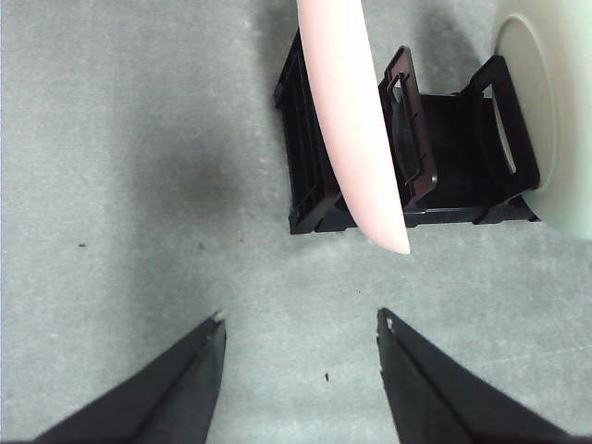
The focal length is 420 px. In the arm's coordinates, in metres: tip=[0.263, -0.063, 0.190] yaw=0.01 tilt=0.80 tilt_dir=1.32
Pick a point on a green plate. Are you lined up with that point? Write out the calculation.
Green plate: pixel (555, 111)
Going straight down, the gripper lands at: (239, 368)
Offset right in the image ~ 0.163 m
Offset up in the image ~ 0.135 m
Image right, in the arm's axes = (cos(yaw), sin(yaw)) = (cos(0.01), sin(0.01)) = (1.000, 0.010)
Image up, in the arm's axes = (-sin(yaw), cos(yaw)) = (-0.010, 1.000)
Move = offset right * image right + offset up * image up = 0.163 * (1.000, 0.010) + 0.135 * (-0.010, 1.000) = (0.162, 0.137) m
Goal = tip + move = (0.263, -0.063) + (0.162, 0.137) = (0.425, 0.074) m
Distance to move = sqrt(0.162**2 + 0.137**2) = 0.212 m
Lined up (within 0.02 m)? 0.212 >= 0.02, so no
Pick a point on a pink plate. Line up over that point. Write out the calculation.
Pink plate: pixel (356, 121)
Going straight down, the gripper lands at: (239, 368)
Offset right in the image ~ 0.025 m
Offset up in the image ~ 0.085 m
Image right, in the arm's axes = (cos(yaw), sin(yaw)) = (cos(0.01), sin(0.01)) = (1.000, 0.010)
Image up, in the arm's axes = (-sin(yaw), cos(yaw)) = (-0.010, 1.000)
Move = offset right * image right + offset up * image up = 0.025 * (1.000, 0.010) + 0.085 * (-0.010, 1.000) = (0.024, 0.085) m
Goal = tip + move = (0.263, -0.063) + (0.024, 0.085) = (0.287, 0.022) m
Distance to move = sqrt(0.024**2 + 0.085**2) = 0.088 m
Lined up before the move (within 0.02 m)? 0.088 >= 0.02, so no
